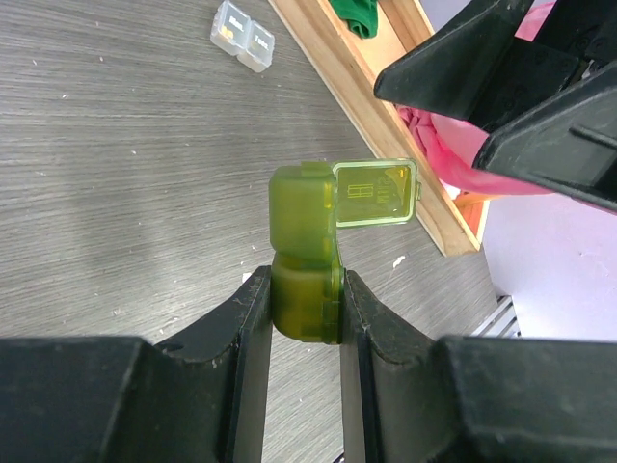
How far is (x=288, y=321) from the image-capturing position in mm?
126

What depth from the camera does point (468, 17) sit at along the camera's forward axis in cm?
18.2

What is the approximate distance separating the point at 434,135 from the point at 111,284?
0.437m

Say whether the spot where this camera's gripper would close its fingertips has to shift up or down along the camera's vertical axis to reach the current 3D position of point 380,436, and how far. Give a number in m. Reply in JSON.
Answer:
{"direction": "down", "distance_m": 0.020}

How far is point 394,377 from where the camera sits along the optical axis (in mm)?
47

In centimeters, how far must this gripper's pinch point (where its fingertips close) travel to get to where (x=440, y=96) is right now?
12.5

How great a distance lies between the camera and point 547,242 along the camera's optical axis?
2.212 ft

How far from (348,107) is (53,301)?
0.362 metres

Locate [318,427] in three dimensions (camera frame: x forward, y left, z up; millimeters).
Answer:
(348, -9, -180)

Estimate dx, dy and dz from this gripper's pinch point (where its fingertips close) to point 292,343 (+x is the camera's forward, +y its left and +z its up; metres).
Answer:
(0.194, 0.012, -0.084)

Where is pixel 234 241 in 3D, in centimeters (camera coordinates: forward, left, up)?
(32.1, 6.3, -0.7)

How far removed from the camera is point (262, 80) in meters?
0.376

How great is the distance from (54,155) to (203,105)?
4.98 inches

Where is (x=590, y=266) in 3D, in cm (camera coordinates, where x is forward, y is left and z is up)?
(63.7, -48.2, -5.7)

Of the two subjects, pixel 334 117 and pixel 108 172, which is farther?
pixel 334 117

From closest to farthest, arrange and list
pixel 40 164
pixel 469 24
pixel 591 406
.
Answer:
pixel 591 406
pixel 469 24
pixel 40 164

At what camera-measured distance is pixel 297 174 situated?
114 mm

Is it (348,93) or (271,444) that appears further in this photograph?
(348,93)

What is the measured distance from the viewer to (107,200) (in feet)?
0.841

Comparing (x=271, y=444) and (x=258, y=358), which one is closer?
(x=258, y=358)

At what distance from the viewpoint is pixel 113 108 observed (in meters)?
0.270

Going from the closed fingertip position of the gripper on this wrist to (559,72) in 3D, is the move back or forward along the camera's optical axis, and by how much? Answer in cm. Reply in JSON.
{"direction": "forward", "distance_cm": 3.5}

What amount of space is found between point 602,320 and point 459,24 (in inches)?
26.72

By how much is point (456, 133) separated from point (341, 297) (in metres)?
0.417

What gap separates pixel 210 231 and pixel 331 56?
0.246 m

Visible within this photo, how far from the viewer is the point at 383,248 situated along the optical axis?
467 millimetres

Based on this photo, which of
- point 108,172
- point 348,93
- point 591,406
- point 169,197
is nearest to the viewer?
point 591,406
